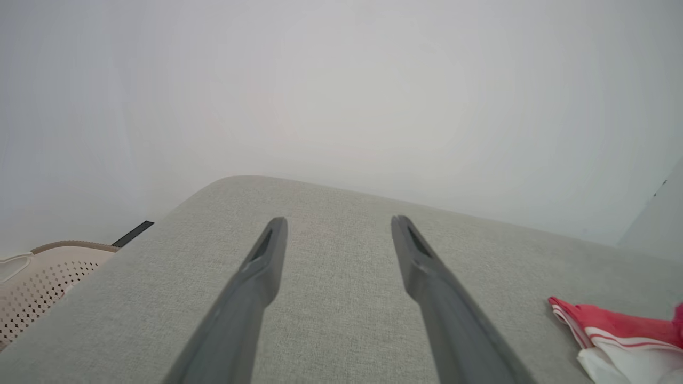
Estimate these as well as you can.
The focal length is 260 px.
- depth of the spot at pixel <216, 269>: 29.2 cm
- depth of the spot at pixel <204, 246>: 32.8 cm
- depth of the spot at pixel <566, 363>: 23.5 cm
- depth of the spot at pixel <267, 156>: 69.1 cm
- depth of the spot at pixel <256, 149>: 68.7 cm
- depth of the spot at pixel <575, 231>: 68.0 cm
